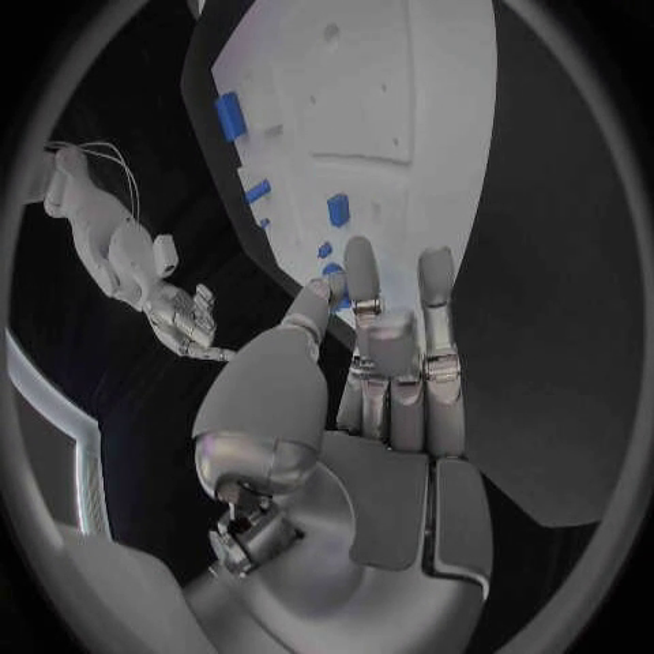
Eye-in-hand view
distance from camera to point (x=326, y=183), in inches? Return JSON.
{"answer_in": 6.1}

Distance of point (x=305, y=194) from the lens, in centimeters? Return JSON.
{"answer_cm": 18.6}

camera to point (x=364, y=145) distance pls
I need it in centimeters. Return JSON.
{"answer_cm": 10.5}

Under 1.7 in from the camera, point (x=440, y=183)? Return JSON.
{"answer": false}

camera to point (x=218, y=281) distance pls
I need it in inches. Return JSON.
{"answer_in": 44.7}

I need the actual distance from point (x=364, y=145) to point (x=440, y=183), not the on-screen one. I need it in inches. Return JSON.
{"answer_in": 2.2}

